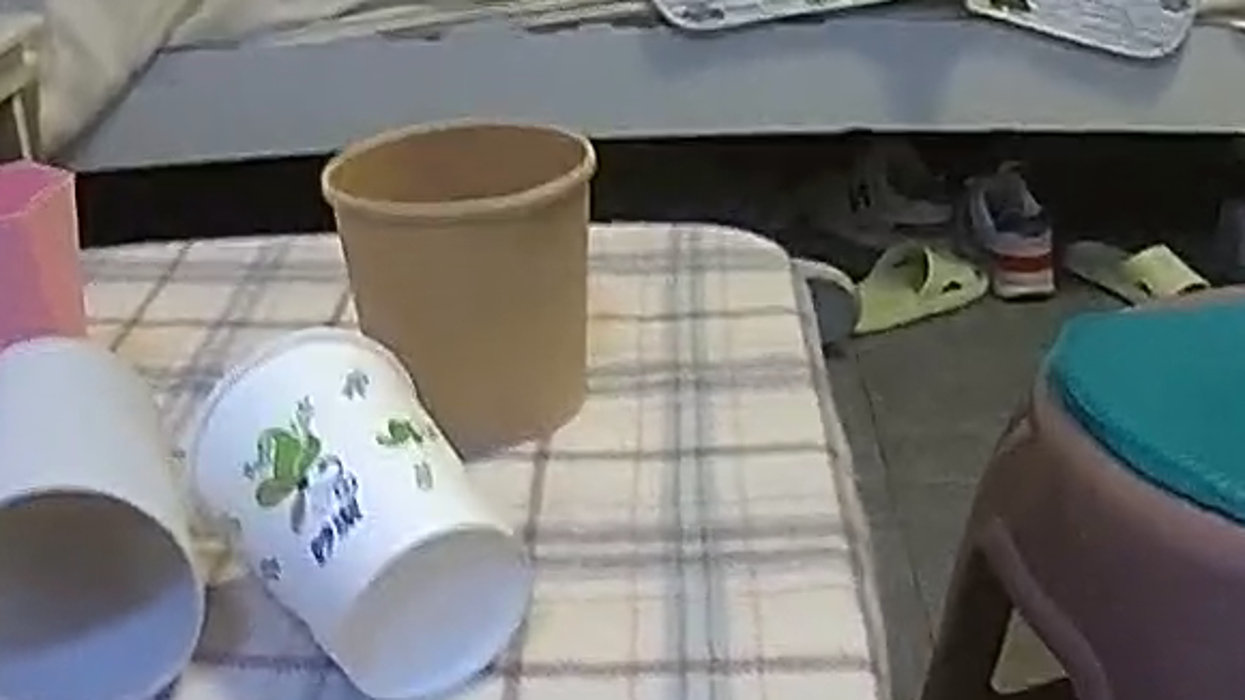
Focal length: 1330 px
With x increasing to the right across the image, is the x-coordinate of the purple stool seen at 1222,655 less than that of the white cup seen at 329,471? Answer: no
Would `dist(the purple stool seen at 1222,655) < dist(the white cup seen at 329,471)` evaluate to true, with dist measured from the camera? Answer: no
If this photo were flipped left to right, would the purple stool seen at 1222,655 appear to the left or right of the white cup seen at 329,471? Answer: left
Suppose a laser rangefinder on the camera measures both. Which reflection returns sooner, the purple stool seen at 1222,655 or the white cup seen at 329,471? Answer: the white cup
